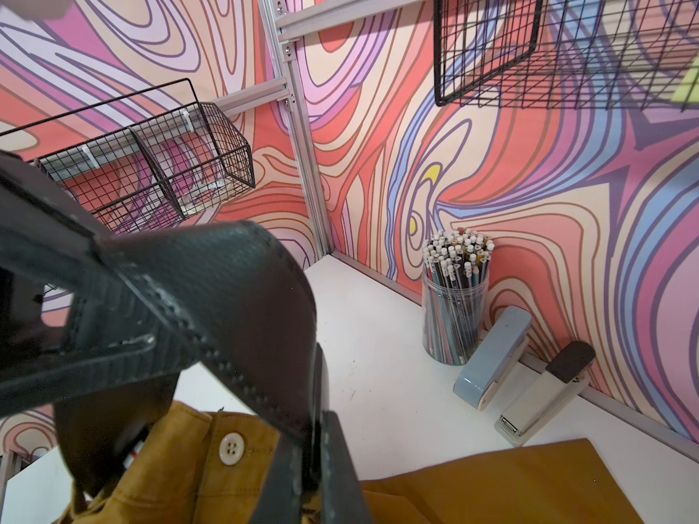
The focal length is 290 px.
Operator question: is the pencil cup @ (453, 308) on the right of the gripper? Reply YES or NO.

YES.

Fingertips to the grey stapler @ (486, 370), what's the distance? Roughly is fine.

383 mm.

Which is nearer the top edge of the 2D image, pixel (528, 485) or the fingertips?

The fingertips.

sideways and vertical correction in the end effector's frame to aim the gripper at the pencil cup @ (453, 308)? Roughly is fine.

Right by 184 mm / down by 147 mm.

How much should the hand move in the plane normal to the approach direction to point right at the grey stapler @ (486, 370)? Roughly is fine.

Right by 223 mm / down by 210 mm.

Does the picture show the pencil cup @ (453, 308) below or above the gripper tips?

Above.

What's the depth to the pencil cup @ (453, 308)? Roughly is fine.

405 mm.

